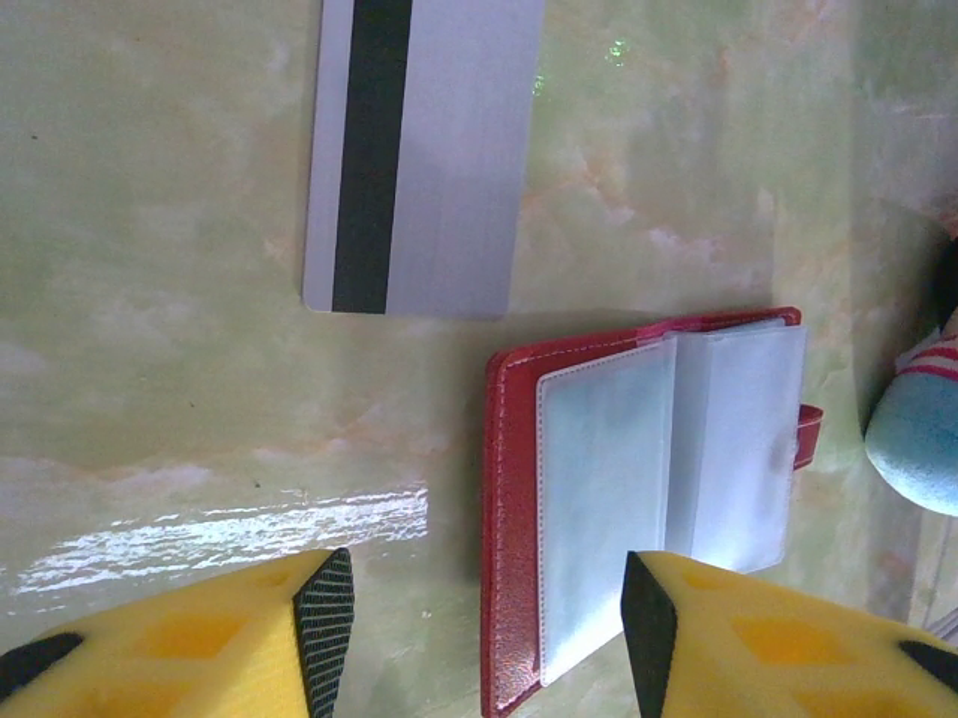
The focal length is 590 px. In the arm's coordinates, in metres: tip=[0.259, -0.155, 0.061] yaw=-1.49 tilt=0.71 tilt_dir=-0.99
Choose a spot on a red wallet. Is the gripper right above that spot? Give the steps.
Red wallet: at (511, 542)
Where the gripper would land: (353, 452)
Gap right in the picture ≈ 0.035 m
Gap up in the picture ≈ -0.027 m
Picture right, in the arm's axes = (cos(yaw), sin(yaw)) = (cos(-1.49), sin(-1.49)) = (0.081, -0.997)
Picture up, in the arm's axes = (-sin(yaw), cos(yaw)) = (0.997, 0.081)
Move = gap right · picture right + gap up · picture up = 0.035 · (0.081, -0.997) + (-0.027) · (0.997, 0.081) = (-0.024, -0.037) m
New position = tip + move = (0.259, -0.155) + (-0.024, -0.037) = (0.235, -0.192) m
Length of the move = √((-0.024)² + (-0.037)²) = 0.044 m
Lined up (within 0.02 m)? 0.044 ≥ 0.02, so no
